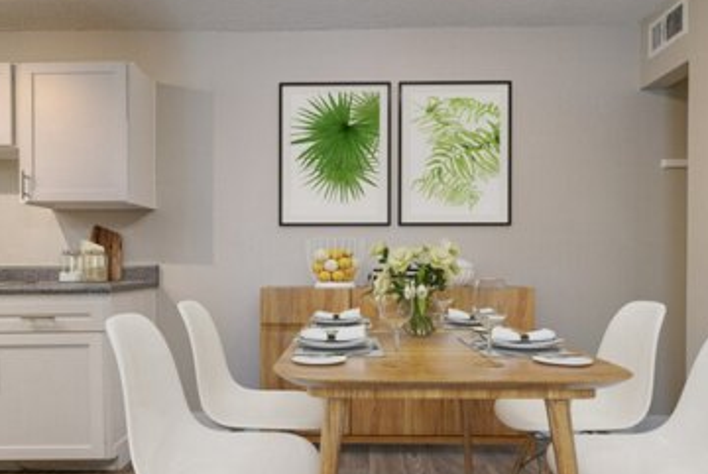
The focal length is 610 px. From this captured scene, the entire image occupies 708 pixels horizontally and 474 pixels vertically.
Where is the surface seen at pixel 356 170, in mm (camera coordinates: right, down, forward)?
(13, -413, 3836)

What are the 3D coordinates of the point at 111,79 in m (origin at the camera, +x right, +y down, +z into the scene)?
(-1.36, -0.88, 3.40)

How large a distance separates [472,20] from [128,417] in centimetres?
320

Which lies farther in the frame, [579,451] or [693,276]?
[693,276]

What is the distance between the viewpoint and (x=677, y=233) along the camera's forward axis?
3880 mm

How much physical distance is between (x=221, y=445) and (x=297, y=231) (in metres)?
2.18

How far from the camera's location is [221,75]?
3.88 m

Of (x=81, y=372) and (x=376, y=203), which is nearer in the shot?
(x=81, y=372)

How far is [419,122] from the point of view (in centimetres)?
385

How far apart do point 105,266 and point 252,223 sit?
92cm

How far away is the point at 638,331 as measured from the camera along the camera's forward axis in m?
2.29

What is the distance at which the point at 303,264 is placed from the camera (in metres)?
3.82

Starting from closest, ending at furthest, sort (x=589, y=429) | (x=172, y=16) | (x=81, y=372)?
(x=589, y=429) → (x=81, y=372) → (x=172, y=16)

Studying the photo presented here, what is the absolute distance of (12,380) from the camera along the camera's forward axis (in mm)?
3009

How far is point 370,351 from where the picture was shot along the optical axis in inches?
71.0

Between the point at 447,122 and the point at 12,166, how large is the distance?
2.74 meters

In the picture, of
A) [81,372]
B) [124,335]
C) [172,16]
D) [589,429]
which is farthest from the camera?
[172,16]

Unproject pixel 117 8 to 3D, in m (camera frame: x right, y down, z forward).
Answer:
(-1.37, -1.31, 3.53)

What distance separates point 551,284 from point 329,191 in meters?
1.51

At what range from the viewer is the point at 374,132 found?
384cm

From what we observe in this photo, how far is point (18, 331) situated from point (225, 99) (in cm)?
183

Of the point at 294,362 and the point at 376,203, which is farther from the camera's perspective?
the point at 376,203

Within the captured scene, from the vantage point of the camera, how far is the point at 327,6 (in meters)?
3.56
